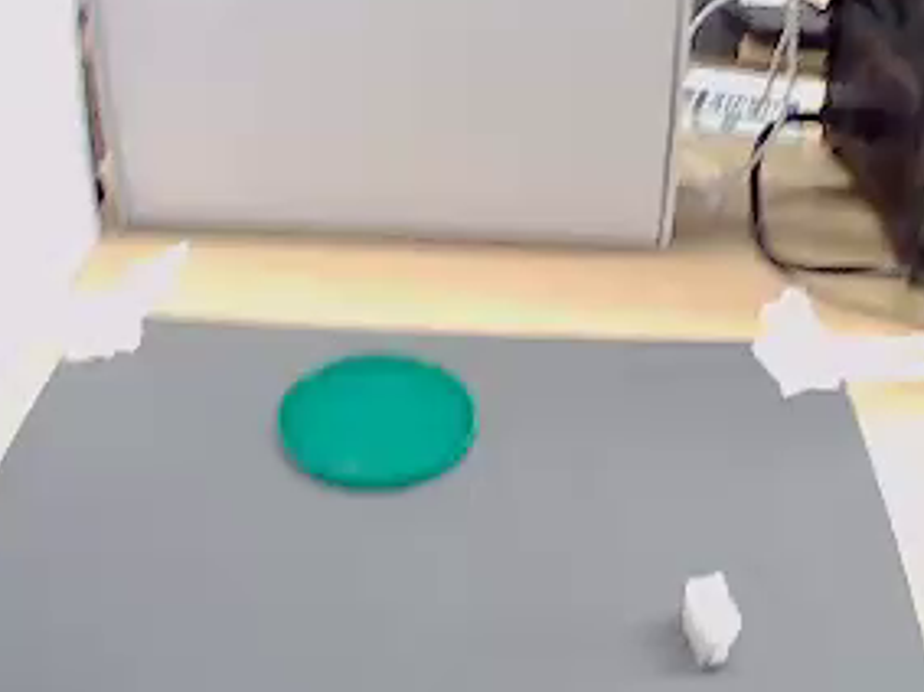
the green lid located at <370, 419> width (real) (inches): 3.3
